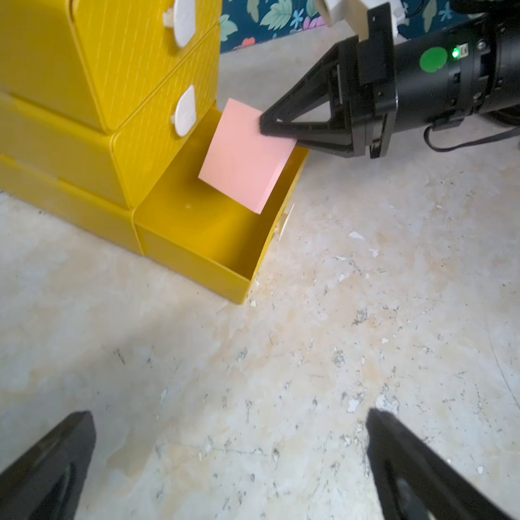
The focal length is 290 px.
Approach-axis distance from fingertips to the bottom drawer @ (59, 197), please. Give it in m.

Estimated 0.219 m.

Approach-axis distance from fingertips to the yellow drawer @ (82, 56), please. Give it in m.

Estimated 0.119 m.

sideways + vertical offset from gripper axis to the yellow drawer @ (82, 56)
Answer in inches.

You'd move 3.1 in left and 4.3 in up.

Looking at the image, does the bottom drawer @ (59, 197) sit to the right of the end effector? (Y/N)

N

